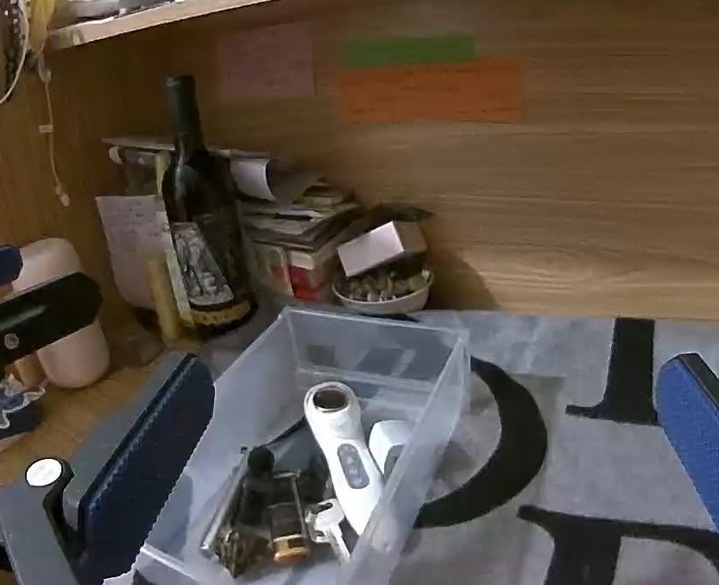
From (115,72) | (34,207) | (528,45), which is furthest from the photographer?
(115,72)

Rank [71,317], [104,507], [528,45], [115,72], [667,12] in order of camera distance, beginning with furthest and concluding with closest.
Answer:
[115,72]
[528,45]
[667,12]
[71,317]
[104,507]

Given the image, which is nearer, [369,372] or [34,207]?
[369,372]

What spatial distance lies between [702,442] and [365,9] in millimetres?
538

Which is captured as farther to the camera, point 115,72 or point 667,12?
point 115,72

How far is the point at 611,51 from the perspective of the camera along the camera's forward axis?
0.415 m

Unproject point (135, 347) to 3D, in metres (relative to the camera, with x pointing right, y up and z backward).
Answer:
(-0.270, -0.073, -0.599)

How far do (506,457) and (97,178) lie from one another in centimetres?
53.2

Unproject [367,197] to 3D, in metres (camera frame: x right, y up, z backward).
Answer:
(0.008, 0.109, -0.609)

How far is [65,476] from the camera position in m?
0.076

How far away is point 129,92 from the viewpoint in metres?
0.596

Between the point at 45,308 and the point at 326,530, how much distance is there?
0.798 feet

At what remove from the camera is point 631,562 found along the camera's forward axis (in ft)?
0.870

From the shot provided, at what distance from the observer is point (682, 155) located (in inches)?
16.79

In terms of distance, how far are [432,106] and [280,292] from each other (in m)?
0.257

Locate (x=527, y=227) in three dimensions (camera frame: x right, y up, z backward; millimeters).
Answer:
(176, 66, -536)

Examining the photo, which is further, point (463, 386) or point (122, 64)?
point (122, 64)

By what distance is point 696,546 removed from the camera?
0.258m

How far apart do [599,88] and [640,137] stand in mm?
63

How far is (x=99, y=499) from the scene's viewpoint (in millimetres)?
74

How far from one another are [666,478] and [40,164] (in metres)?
0.654

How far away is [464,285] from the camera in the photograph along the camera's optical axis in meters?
0.599

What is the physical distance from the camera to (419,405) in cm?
43.8
